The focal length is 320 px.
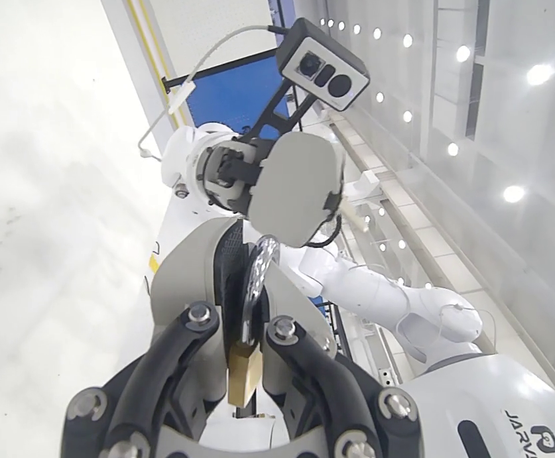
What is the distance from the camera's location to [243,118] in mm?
3118

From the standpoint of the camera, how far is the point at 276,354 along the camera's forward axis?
0.087 metres

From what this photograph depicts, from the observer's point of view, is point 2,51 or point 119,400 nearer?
point 119,400

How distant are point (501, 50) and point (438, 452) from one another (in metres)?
4.713

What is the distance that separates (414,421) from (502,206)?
527.5 centimetres

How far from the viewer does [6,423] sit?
21.5 centimetres

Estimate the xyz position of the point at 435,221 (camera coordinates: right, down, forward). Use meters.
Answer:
(2.671, -0.118, 5.591)

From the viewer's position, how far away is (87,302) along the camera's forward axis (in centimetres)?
35.1

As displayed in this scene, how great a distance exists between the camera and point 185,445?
60mm

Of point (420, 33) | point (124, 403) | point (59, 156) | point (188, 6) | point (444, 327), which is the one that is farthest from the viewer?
point (420, 33)

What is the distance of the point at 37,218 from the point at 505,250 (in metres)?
5.314

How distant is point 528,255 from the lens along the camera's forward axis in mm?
4218

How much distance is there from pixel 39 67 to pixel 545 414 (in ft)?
2.434

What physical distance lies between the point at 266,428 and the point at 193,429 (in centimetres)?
48.6

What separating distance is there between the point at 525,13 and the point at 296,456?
15.587ft

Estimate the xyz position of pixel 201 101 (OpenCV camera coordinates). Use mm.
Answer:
(-718, -1205, 2993)

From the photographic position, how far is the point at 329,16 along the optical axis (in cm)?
632.0

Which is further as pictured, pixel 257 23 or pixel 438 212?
pixel 438 212

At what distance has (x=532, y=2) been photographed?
325.7 centimetres

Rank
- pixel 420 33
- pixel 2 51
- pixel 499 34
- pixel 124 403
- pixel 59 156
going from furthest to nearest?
pixel 420 33, pixel 499 34, pixel 59 156, pixel 2 51, pixel 124 403

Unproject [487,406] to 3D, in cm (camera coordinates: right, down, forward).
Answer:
(27.5, 23.2, 41.1)

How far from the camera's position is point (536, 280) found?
4.082m
